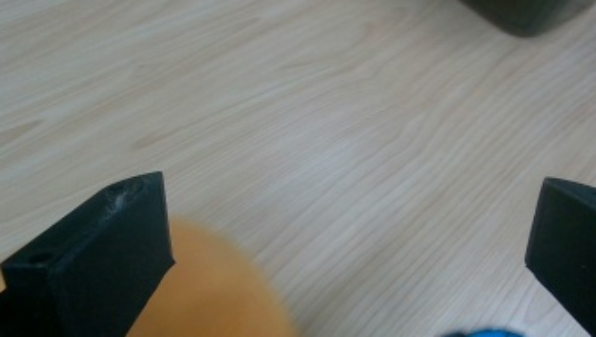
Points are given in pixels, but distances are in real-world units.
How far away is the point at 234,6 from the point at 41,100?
6.44 inches

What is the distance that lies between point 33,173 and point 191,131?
0.305 feet

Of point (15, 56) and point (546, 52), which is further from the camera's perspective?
point (546, 52)

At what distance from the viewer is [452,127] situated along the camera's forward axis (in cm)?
27.0

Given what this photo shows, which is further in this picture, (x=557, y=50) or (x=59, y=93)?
(x=557, y=50)

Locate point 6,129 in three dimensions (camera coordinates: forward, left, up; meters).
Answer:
(0.246, 0.180, 0.024)

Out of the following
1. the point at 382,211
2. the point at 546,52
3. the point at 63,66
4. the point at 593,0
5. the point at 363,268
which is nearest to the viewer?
the point at 363,268

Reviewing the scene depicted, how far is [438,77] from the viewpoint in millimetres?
299

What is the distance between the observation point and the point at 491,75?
0.30 m

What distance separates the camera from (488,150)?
0.26m

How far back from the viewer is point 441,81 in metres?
0.30

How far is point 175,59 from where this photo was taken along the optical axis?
0.29 meters

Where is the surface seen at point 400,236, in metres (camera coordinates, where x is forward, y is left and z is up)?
(0.220, -0.059, -0.039)

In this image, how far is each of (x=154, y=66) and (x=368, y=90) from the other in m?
0.16

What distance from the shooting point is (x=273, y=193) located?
0.23 meters

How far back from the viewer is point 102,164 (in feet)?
0.77

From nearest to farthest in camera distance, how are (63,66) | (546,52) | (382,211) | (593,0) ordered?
(382,211) < (63,66) < (546,52) < (593,0)

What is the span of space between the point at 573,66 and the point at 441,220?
210mm

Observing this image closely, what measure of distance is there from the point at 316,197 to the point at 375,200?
3.6 centimetres

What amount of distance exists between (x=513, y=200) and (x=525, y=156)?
0.136 ft

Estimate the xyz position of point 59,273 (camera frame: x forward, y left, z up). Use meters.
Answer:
(0.059, 0.036, -0.016)

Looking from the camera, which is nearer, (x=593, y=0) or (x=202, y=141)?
(x=202, y=141)

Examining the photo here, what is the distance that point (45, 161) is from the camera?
0.768 feet
